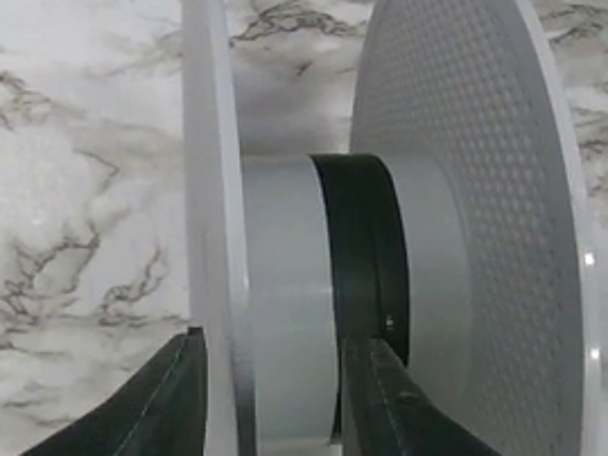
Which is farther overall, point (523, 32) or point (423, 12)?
point (423, 12)

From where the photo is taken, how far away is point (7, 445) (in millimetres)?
330

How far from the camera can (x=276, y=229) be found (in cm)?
20.3

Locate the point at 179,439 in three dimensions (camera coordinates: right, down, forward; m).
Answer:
(-0.017, 0.028, 0.119)

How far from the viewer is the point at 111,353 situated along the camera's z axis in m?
0.337

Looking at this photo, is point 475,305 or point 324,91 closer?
point 475,305

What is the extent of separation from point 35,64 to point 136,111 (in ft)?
0.137

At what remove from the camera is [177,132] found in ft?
1.134

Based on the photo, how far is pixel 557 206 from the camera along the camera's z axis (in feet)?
0.538

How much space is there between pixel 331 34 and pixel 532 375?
21.3 cm

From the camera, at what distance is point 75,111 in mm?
340

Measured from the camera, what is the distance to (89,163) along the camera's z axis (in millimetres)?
340

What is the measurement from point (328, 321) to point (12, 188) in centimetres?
18.0

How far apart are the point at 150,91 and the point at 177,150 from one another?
0.082 feet

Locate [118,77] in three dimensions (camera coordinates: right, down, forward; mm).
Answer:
(-71, -58, 343)

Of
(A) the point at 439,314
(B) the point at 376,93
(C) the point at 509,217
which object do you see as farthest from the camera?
(B) the point at 376,93

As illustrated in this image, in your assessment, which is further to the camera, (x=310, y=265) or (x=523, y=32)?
(x=310, y=265)

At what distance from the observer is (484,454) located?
0.094 metres

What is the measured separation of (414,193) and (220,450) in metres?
0.078

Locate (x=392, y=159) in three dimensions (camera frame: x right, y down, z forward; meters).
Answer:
(0.022, -0.017, 0.224)

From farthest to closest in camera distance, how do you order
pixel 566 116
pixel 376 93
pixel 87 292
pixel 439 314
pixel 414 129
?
1. pixel 87 292
2. pixel 376 93
3. pixel 414 129
4. pixel 439 314
5. pixel 566 116

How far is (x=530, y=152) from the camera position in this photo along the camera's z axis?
173 mm

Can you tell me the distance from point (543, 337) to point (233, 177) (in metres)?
0.069
